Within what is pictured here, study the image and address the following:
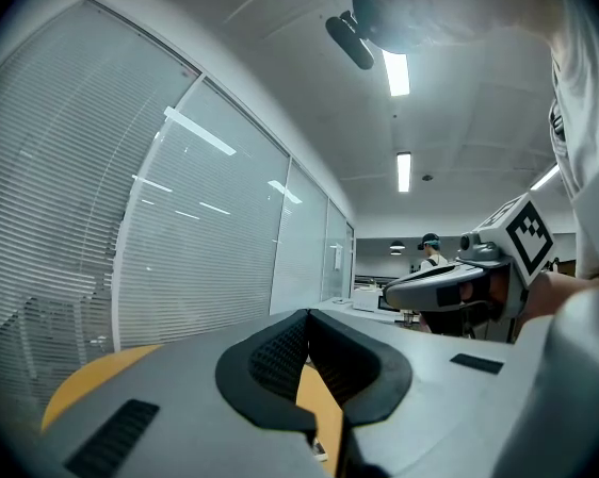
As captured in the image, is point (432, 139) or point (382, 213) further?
point (382, 213)

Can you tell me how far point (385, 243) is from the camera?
161.50 inches

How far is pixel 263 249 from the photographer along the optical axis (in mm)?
1305

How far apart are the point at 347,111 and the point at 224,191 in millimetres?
2223

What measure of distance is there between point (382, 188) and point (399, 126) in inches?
67.02

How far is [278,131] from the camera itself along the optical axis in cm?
146.2

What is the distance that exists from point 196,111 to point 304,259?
65.49 inches

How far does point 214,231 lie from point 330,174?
2261 mm

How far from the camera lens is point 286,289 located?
152.3 cm

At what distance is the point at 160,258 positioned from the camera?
683 millimetres

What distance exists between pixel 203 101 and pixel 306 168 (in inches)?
51.70

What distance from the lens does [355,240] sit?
3.822 meters

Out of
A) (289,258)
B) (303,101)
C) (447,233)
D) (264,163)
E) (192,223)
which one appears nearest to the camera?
(192,223)

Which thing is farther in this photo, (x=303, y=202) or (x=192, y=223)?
(x=303, y=202)

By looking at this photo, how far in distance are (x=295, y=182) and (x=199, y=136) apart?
1069 millimetres

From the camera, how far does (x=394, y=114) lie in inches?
73.33

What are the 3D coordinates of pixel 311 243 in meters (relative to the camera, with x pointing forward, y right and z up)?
(1.991, 0.152, -0.054)

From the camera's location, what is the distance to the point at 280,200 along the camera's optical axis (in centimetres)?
150.4

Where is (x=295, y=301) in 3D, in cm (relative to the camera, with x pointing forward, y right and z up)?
(165.8, -4.2, -67.2)

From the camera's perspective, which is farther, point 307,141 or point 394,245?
point 394,245

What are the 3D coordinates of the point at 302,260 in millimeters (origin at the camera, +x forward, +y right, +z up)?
(1792, 29, -240)

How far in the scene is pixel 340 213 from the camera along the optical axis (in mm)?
2941

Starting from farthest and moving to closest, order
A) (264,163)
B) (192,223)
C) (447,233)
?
(447,233), (264,163), (192,223)
